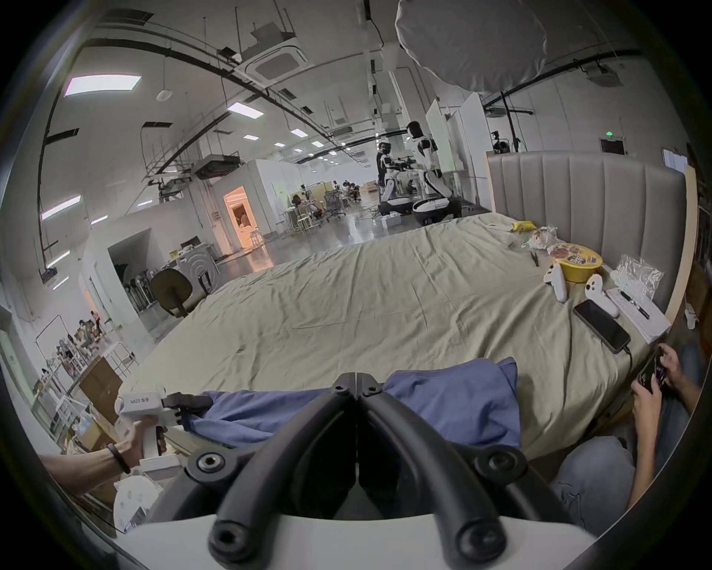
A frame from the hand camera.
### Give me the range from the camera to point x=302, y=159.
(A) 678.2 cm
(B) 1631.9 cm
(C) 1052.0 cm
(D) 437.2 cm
(A) 678.2 cm

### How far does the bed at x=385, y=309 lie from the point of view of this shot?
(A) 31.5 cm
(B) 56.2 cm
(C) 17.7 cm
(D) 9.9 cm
(B) 56.2 cm

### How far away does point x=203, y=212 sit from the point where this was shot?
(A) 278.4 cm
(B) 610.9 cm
(B) 610.9 cm

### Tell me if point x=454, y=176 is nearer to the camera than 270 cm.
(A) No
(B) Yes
(A) No

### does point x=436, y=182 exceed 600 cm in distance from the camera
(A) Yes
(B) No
(B) No

